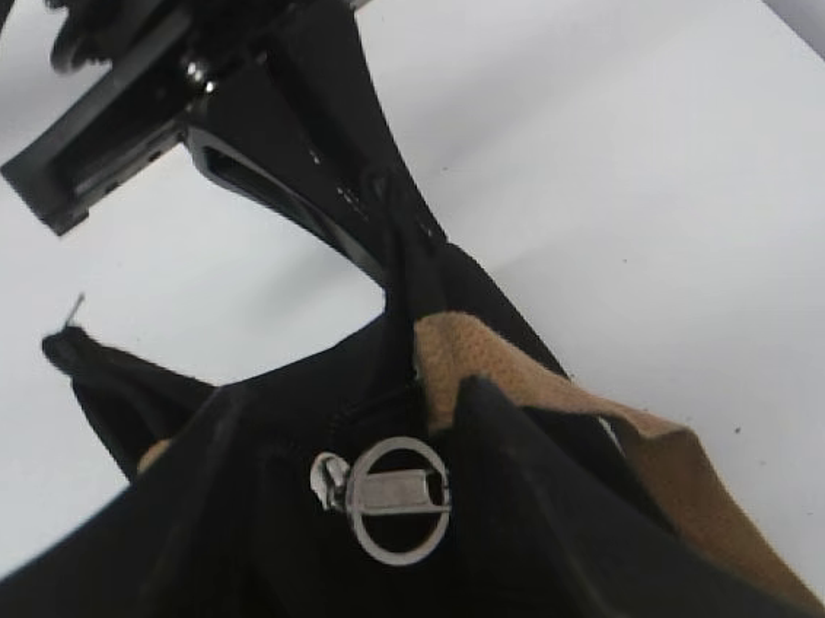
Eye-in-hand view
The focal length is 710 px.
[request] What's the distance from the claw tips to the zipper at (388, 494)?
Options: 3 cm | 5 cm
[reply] 3 cm
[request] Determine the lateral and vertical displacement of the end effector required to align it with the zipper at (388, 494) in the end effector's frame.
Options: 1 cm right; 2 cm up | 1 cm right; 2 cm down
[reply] 1 cm right; 2 cm down
